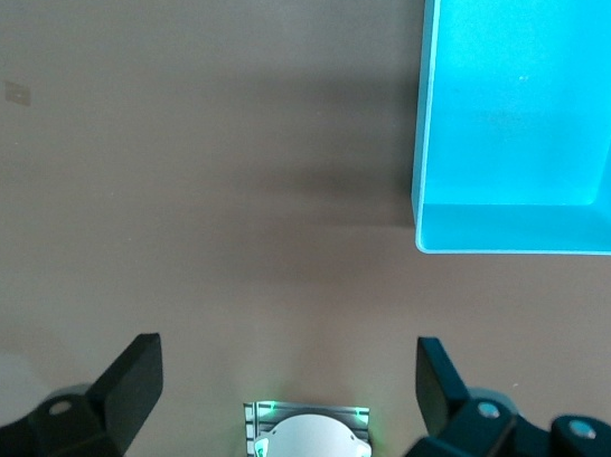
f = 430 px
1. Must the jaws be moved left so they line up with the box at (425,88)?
No
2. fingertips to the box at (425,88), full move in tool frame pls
Right 108 mm, up 125 mm and forward 244 mm
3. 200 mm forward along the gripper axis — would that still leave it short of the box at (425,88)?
Yes
